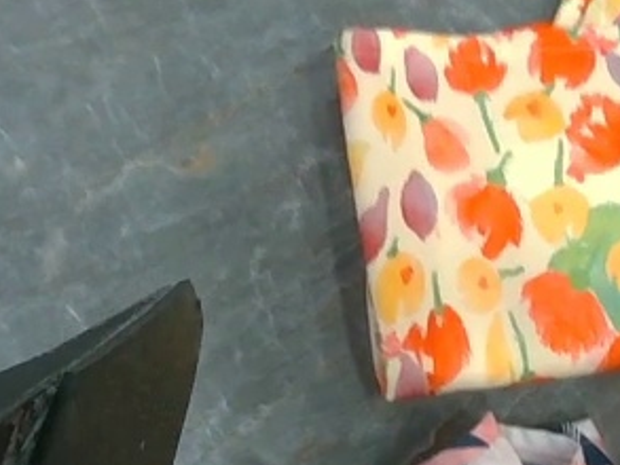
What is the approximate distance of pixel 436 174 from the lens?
391 mm

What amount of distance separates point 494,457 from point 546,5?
0.248 metres

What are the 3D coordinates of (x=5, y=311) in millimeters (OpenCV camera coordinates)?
(-134, 35, 394)

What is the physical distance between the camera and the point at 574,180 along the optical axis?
1.292 feet

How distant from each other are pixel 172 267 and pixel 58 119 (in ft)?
0.300

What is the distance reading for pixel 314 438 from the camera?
386 mm

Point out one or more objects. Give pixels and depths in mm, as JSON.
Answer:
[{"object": "fruit-printed orange-and-white cloth", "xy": [568, 172], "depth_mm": 394}]

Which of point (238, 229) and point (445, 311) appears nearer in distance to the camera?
point (445, 311)

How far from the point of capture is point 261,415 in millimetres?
388

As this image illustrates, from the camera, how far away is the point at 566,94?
1.329 feet

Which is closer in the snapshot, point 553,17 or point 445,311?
point 445,311

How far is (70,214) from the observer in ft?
1.332

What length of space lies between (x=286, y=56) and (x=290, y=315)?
0.134m

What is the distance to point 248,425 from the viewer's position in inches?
15.22

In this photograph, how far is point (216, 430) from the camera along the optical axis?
38.6cm

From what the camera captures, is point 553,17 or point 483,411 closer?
point 483,411

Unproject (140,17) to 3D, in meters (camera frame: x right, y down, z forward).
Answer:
(-0.084, -0.109, 0.430)

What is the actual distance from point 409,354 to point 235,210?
0.362ft
